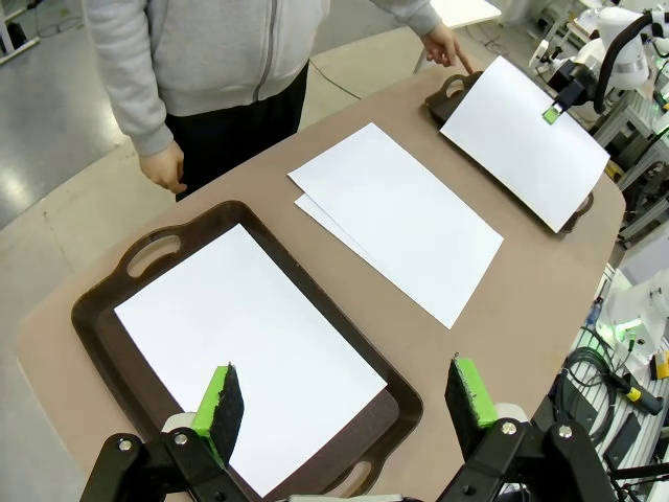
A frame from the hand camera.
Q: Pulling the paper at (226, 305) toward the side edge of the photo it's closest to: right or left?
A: left
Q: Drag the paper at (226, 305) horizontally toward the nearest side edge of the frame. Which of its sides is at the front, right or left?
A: left
